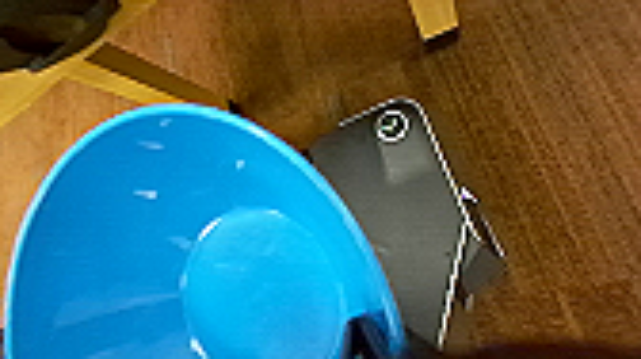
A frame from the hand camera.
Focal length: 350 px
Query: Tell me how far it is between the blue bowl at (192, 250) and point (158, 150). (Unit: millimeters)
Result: 65
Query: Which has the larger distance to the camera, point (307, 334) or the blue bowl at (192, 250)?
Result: blue bowl at (192, 250)
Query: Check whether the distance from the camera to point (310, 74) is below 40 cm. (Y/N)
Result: N.
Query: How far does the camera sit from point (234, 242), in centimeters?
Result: 18.6
